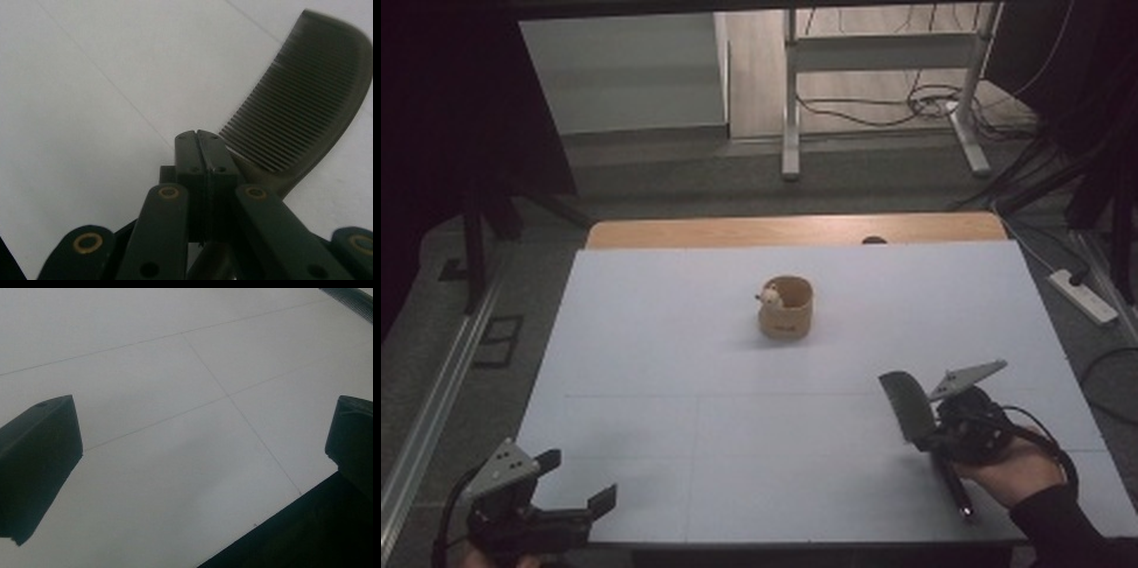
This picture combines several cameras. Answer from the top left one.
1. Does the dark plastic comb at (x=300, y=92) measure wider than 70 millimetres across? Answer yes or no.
no
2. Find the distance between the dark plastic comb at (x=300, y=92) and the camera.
14 centimetres
